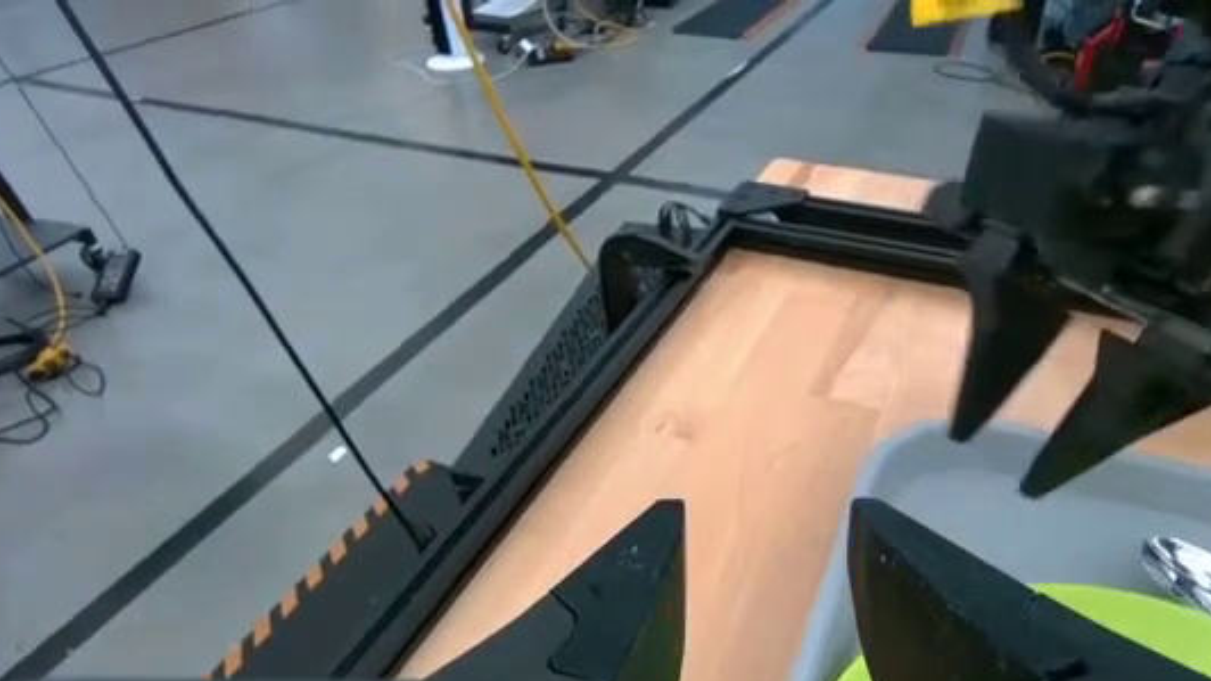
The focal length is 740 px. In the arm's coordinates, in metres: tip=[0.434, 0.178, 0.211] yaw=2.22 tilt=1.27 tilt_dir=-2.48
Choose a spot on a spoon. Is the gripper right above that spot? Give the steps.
Spoon: at (1184, 568)
Spot straight below the gripper: below the picture
Error right in the picture ≈ 0.219 m
Error up in the picture ≈ 0.165 m
Picture right, in the arm's axes = (cos(yaw), sin(yaw)) = (cos(2.22), sin(2.22)) = (-0.605, 0.797)
Picture up, in the arm's axes = (-sin(yaw), cos(yaw)) = (-0.797, -0.605)
Move = error right × picture right + error up × picture up = 0.219 × (-0.605, 0.797) + 0.165 × (-0.797, -0.605) = (-0.264, 0.075) m
Target = tip + move = (0.434, 0.178) + (-0.264, 0.075) = (0.170, 0.253) m
Length of the move = √((-0.264)² + 0.075²) = 0.274 m
Lined up (within 0.02 m)? 0.274 ≥ 0.02, so no
